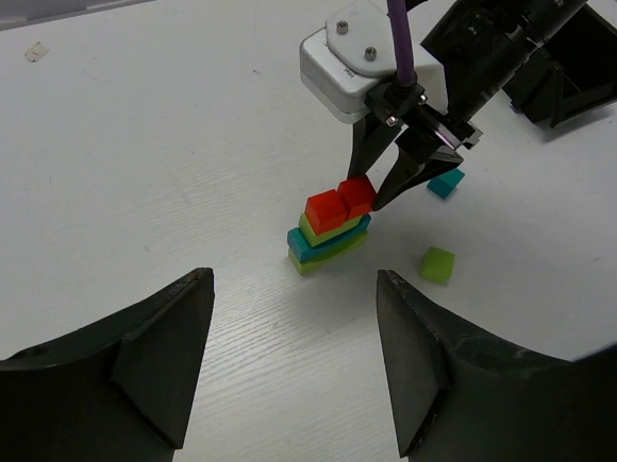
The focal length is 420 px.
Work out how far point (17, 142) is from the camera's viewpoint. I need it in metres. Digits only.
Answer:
0.450
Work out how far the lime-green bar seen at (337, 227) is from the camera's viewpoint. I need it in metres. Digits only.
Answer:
0.358
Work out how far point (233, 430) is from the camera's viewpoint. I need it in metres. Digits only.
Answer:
0.345
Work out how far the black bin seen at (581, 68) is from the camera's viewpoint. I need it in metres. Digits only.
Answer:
0.537
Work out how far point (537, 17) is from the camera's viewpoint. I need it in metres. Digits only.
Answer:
0.226
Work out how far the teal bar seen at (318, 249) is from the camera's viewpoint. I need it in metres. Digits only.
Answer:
0.378
